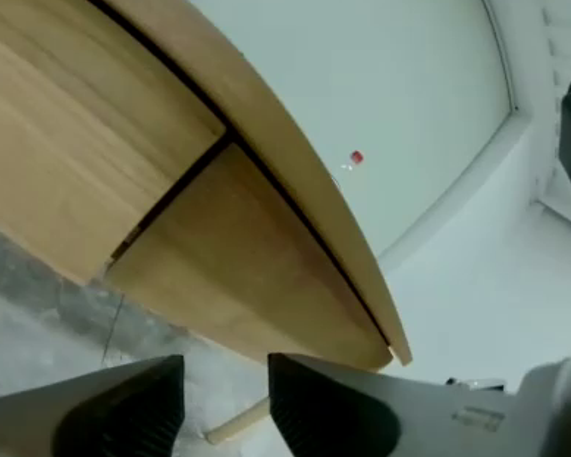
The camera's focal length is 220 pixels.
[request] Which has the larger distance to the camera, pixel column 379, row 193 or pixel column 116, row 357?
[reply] pixel column 379, row 193
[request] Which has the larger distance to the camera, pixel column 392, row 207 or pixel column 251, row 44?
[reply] pixel column 392, row 207
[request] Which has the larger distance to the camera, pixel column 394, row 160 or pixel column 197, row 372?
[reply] pixel column 394, row 160
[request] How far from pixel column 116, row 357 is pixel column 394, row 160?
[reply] about 140.8 centimeters
